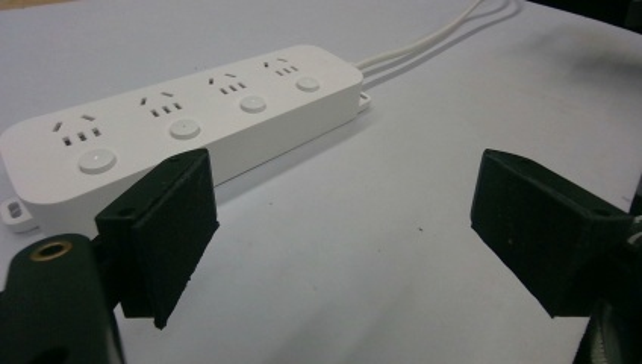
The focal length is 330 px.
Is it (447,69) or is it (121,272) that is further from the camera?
(447,69)

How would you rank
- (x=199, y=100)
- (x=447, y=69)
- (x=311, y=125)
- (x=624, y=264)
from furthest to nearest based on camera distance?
(x=447, y=69)
(x=311, y=125)
(x=199, y=100)
(x=624, y=264)

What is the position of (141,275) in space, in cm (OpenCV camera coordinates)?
(-3.8, 1.9, 6.8)

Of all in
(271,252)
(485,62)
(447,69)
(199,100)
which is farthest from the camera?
(485,62)

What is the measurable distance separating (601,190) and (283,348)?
0.760 feet

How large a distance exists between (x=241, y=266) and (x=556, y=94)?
0.335m

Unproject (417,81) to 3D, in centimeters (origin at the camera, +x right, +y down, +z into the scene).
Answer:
(9.0, -9.5, 30.7)

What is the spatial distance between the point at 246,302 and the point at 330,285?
39 mm

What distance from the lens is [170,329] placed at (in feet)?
0.433

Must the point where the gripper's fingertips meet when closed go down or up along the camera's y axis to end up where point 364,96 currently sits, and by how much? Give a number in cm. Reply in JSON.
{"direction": "up", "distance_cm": 6.3}

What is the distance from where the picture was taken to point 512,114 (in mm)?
282

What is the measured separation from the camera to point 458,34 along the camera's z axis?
0.413m

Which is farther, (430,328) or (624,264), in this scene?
(430,328)

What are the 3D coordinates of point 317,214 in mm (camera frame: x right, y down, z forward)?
(-2, 18, 182)

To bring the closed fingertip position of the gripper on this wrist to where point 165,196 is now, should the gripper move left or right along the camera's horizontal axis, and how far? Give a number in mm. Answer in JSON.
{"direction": "left", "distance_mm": 41}

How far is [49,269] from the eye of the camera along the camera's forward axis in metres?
0.060

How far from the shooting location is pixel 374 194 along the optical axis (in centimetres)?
19.7

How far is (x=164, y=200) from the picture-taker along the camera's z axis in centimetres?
7.4

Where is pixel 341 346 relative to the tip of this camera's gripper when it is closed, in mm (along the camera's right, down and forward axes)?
(4, 72, 26)

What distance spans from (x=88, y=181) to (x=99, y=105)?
0.059 m

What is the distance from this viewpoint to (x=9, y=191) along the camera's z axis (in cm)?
17.0

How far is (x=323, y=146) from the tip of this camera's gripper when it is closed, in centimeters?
11.8

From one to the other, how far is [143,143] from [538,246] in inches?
6.49

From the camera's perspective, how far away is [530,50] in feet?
1.303

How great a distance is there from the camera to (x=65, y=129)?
16.1 cm

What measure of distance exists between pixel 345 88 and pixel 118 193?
5.73 inches
